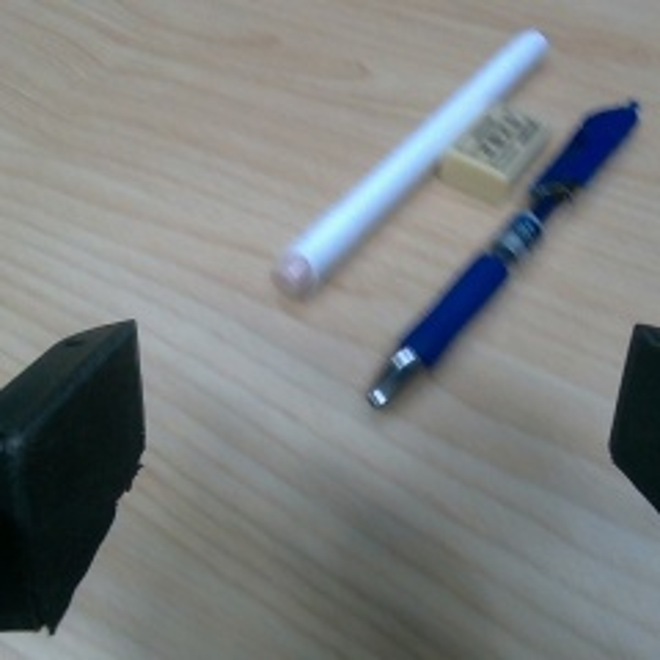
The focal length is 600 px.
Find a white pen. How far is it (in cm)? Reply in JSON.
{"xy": [312, 257], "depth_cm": 16.5}
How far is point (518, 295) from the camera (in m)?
0.170
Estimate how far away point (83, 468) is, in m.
0.076
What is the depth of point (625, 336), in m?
0.163
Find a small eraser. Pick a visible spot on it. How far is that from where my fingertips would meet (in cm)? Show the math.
Where the fingertips would meet: at (365, 364), depth ≈ 11.2 cm
Small eraser: at (488, 158), depth ≈ 18.2 cm
Forward = object depth - fingertip depth = 18.2 - 11.2 = 7.0 cm
Right of the fingertips ≈ 4.3 cm
Down from the fingertips ≈ -5.9 cm
Straight-line distance = √(forward² + right² + down²) = √(7.0² + 4.3² + (-5.9)²) = 10.1 cm
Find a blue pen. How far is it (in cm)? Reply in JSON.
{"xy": [609, 125], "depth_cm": 19.6}
